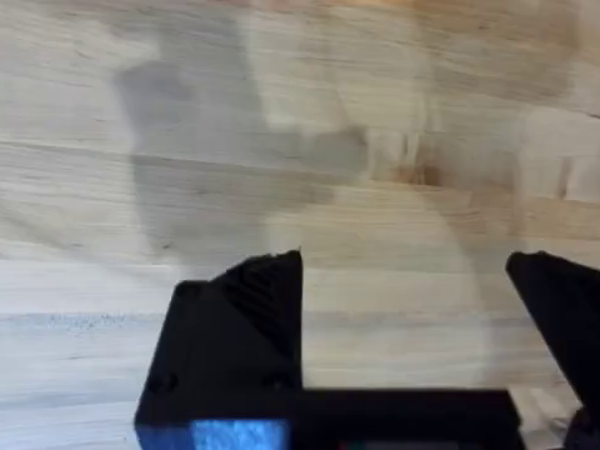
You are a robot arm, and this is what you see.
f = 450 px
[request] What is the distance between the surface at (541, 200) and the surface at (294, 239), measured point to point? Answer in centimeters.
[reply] approx. 28 centimeters
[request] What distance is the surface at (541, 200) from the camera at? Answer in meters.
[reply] approx. 0.49 meters
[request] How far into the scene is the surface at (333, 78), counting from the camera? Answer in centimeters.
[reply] approx. 38 centimeters
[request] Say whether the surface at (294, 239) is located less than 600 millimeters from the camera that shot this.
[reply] yes
